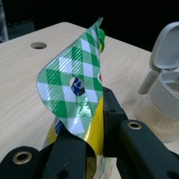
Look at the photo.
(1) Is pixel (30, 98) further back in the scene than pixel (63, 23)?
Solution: nope
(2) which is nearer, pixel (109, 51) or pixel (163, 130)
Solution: pixel (163, 130)
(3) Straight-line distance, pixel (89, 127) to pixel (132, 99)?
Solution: 31.5 cm
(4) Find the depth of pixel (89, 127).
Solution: 7.1 cm
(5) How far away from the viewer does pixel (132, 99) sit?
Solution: 37.1 cm
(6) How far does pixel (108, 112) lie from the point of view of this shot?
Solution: 8.2 cm
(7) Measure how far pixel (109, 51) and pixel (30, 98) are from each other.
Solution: 31.6 cm
